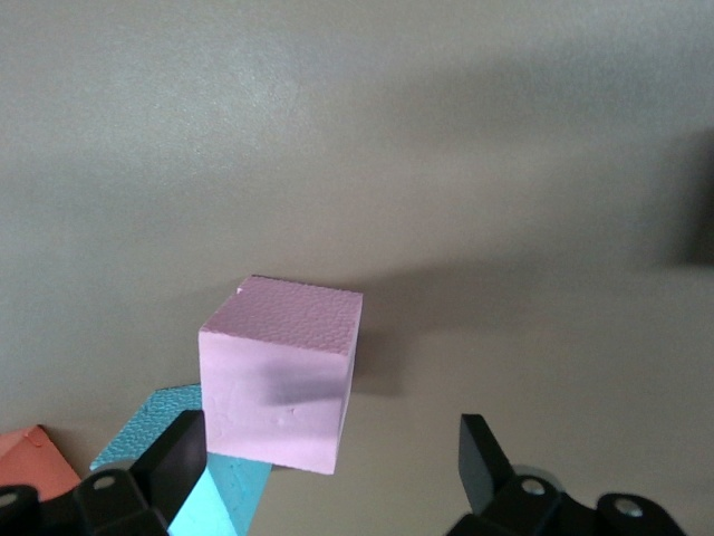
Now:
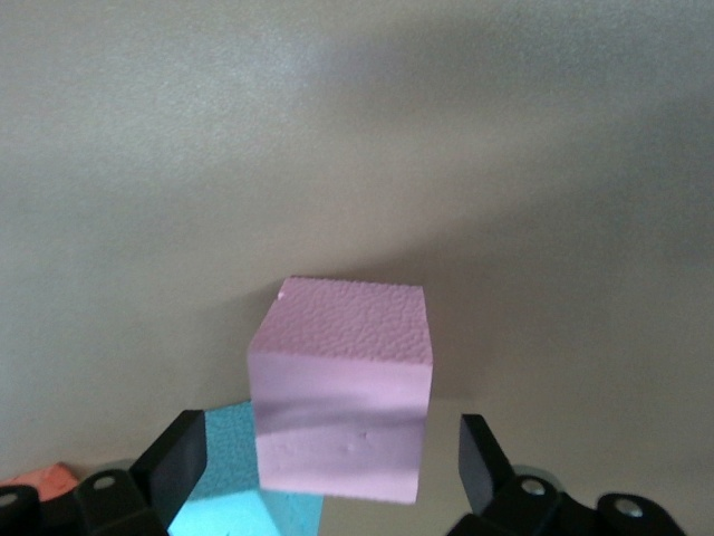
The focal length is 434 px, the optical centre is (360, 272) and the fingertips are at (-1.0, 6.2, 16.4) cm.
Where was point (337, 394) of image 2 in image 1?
[270, 374]
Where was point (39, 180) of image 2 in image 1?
[45, 175]
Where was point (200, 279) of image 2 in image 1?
[174, 271]
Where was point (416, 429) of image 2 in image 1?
[334, 408]
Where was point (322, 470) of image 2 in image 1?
[256, 438]
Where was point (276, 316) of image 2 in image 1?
[229, 306]
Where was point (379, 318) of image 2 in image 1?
[317, 315]
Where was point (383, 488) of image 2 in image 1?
[306, 458]
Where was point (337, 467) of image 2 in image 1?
[268, 436]
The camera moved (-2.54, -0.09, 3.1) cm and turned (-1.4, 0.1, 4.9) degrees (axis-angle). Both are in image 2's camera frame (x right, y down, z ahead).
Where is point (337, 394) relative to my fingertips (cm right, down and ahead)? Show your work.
In image 1: (270, 374)
Lens distortion: small
Corrected for the turn = (270, 374) rotated by (1.4, -0.1, -4.9) degrees = (278, 370)
Parallax in x = 278 − 337 = -59 px
Pixels from centre = 278 − 360 = -82 px
Depth = (focal length × move right − pixels from centre × move ahead) / parallax = (434 × (-2.54) − (-82) × 3.1) / (-59) = (-1102.36 − (-254.2)) / (-59) = -848.16 / (-59) = 14.4 cm
Right of the camera = (x − centre x) × depth / focal length = (337 − 360) × 14.4 / 434 = -0.8 cm
Down from the camera = (y − centre y) × depth / focal length = (394 − 272) × 14.4 / 434 = 4.0 cm
From the fingertips = (right, down, depth) − fingertips = (-0.8, 4.0, 14.4) − (-1.0, 6.2, 16.4) = (0.2, -2.2, -2.0) cm
Would closing now pinch that exact spot? no
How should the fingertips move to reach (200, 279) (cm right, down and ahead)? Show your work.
In image 1: (174, 271)
Lens distortion: small
Corrected for the turn = (174, 271) rotated by (1.4, -0.1, -4.9) degrees = (173, 276)
Parallax in x = 173 − 200 = -27 px
Pixels from centre = 173 − 360 = -187 px
Depth = (focal length × move right − pixels from centre × move ahead) / parallax = (434 × (-2.54) − (-187) × 3.1) / (-27) = (-1102.36 − (-579.7)) / (-27) = -522.66 / (-27) = 19.4 cm
Right of the camera = (x − centre x) × depth / focal length = (200 − 360) × 19.4 / 434 = -7.2 cm
Down from the camera = (y − centre y) × depth / focal length = (279 − 272) × 19.4 / 434 = 0.3 cm
From the fingertips = (right, down, depth) − fingertips = (-7.2, 0.3, 19.4) − (-1.0, 6.2, 16.4) = (-6.2, -5.9, 3.0) cm
Would closing now pinch that exact spot? no
